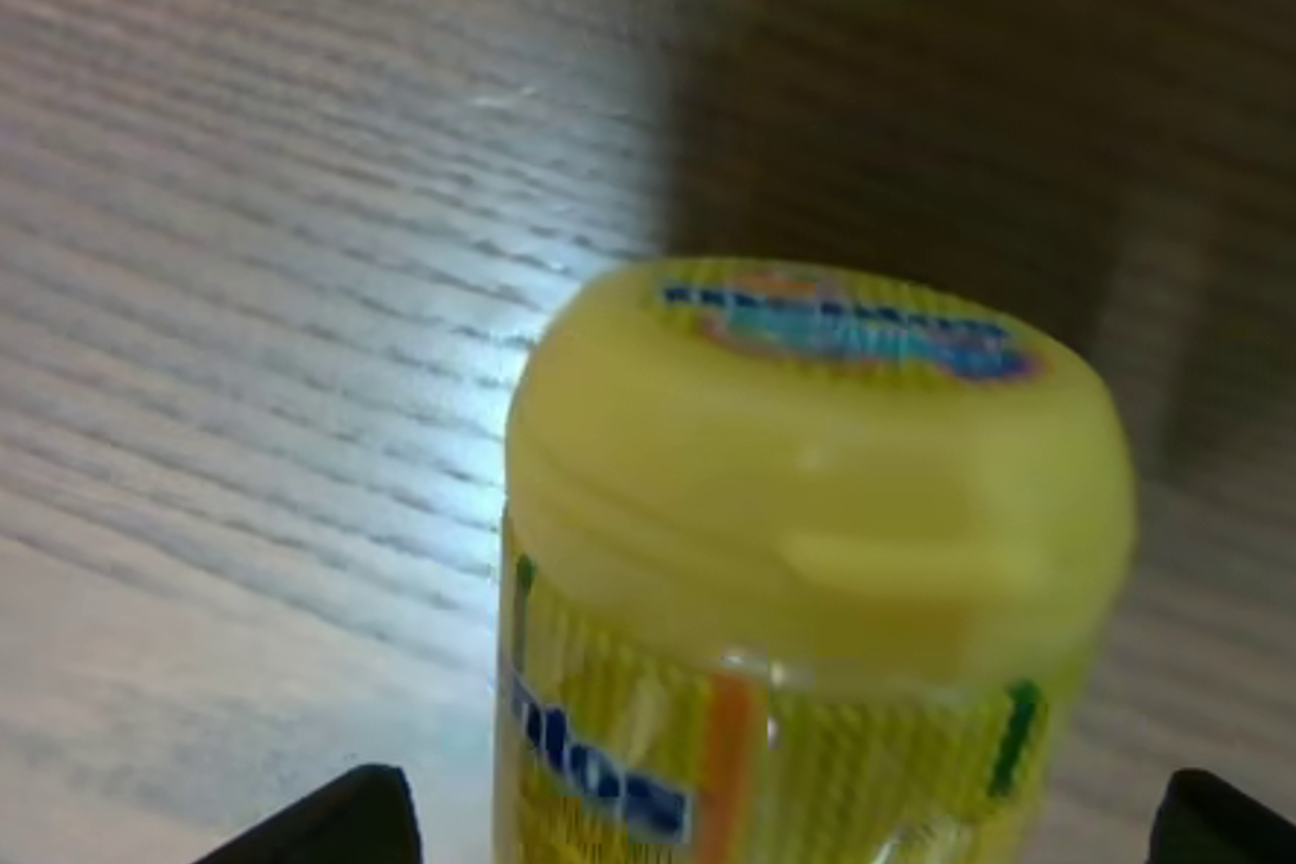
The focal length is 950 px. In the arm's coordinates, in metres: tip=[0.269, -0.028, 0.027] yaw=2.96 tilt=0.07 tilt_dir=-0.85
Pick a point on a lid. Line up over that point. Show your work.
Lid: at (821, 468)
Where the gripper would land: (765, 818)
Offset right in the image: about 0.005 m
Offset up in the image: about 0.043 m
Image right, in the arm's axes = (cos(yaw), sin(yaw)) = (cos(2.96), sin(2.96)) = (-0.984, 0.181)
Image up, in the arm's axes = (-sin(yaw), cos(yaw)) = (-0.181, -0.984)
Move = offset right * image right + offset up * image up = 0.005 * (-0.984, 0.181) + 0.043 * (-0.181, -0.984) = (-0.013, -0.041) m
Goal = tip + move = (0.269, -0.028) + (-0.013, -0.041) = (0.256, -0.069) m
Length of the move = sqrt((-0.013)^2 + (-0.041)^2) = 0.043 m
Lined up before the move (within 0.02 m)? 0.043 >= 0.02, so no
